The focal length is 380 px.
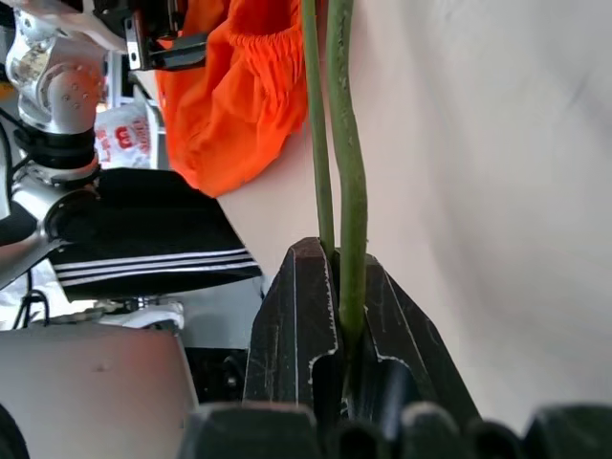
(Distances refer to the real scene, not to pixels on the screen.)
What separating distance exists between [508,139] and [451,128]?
0.021 m

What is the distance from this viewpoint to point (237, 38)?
0.638 ft

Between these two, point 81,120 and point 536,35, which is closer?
point 536,35

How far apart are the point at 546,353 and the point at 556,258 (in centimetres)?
2.6

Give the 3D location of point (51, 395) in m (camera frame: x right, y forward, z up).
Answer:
(-0.171, 0.255, -0.115)

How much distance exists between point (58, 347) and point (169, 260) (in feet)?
1.689

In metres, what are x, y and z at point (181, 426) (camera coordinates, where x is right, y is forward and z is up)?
(-0.088, 0.274, -0.145)

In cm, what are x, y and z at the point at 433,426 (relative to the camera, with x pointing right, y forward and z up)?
(1.8, 5.0, -2.7)

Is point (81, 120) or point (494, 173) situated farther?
point (81, 120)

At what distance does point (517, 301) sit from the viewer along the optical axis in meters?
0.107

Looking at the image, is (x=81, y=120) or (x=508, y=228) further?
(x=81, y=120)

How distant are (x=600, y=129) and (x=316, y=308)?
0.080 meters

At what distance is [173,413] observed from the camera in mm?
277

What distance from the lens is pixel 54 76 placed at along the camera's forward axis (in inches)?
11.30

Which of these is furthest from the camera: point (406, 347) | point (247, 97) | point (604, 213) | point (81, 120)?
point (81, 120)

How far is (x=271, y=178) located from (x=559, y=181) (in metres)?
0.170

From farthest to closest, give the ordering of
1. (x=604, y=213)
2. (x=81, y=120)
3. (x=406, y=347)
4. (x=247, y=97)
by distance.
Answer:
(x=81, y=120), (x=247, y=97), (x=604, y=213), (x=406, y=347)

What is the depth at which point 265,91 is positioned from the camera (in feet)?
0.648

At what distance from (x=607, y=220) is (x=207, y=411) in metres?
0.096

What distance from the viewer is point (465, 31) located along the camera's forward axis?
11.6cm

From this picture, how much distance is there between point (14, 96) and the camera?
0.974 feet

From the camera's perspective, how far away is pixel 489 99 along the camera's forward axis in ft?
0.364

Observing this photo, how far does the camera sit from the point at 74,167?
357mm
